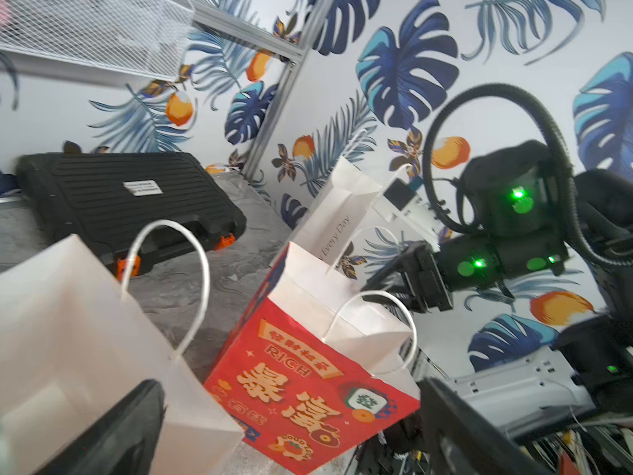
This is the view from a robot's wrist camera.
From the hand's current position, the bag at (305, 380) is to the right.
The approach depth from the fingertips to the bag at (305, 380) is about 16 cm.
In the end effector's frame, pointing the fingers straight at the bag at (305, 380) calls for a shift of 1 cm right and 20 cm down.
